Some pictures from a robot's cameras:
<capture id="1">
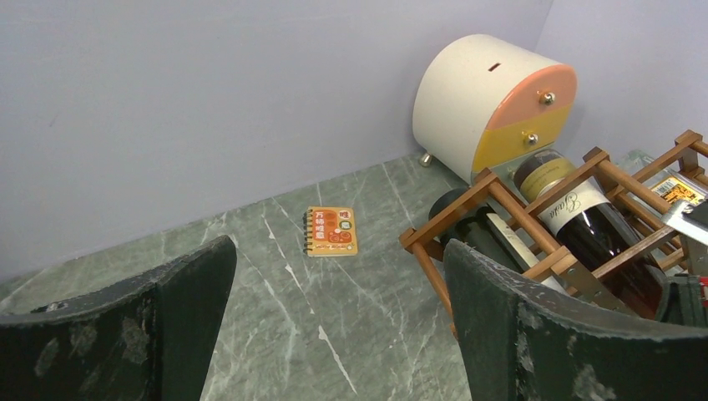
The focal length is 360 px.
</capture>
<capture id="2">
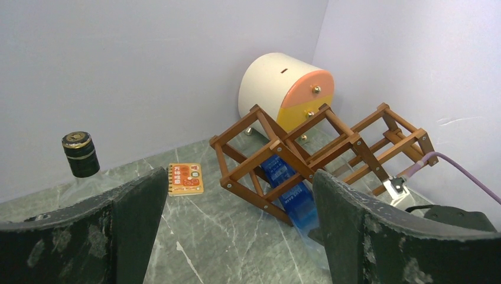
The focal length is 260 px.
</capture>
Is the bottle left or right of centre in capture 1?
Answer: Right
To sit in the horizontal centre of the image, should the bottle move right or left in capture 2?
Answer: Right
